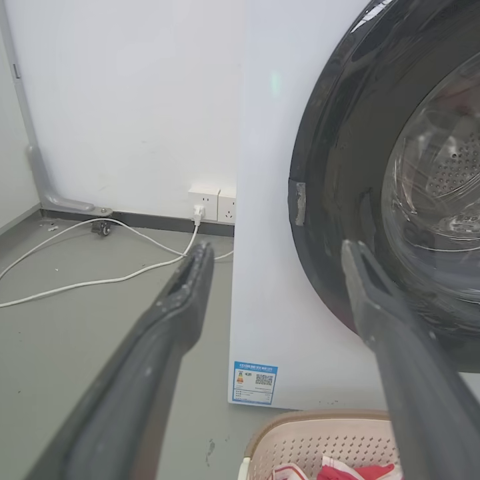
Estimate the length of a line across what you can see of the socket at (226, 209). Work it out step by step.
Actual size ≈ 11.5 cm
Endpoints: (226, 189), (226, 223)
Size in pixels = 223 - 189 = 34 px
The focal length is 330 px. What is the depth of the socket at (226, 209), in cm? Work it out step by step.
Distance = focal length · actual size / size in pixels = 330 · 11.5 / 34 = 111.6 cm
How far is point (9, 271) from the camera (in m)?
0.895
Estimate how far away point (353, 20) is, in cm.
27.1
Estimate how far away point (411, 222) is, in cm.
40.3
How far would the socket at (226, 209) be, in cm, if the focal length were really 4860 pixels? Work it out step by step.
Distance = focal length · actual size / size in pixels = 4860 · 11.5 / 34 = 1643.8 cm
